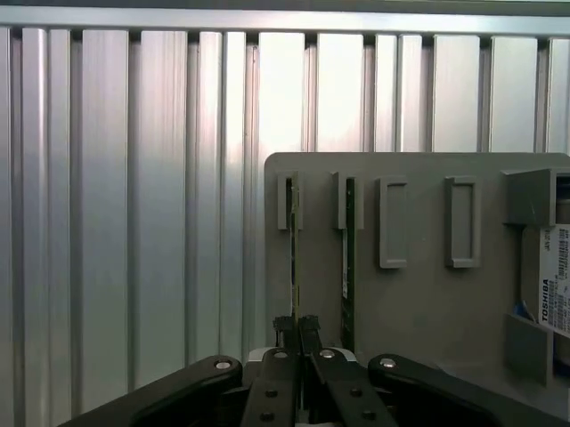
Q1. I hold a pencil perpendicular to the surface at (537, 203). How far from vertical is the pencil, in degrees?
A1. 90

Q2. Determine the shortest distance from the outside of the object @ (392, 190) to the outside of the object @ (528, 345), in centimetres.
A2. 7.7

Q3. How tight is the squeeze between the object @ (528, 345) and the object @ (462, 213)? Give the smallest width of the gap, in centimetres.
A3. 4.0

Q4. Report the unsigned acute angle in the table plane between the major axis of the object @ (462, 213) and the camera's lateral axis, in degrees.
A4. 89

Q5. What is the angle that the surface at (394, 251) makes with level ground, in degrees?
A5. 6

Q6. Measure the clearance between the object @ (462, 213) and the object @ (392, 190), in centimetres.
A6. 2.5

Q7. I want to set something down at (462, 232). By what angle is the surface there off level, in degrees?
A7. 4

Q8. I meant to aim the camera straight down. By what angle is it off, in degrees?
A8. 0

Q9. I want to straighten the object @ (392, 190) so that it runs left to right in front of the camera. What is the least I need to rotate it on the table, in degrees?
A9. 89

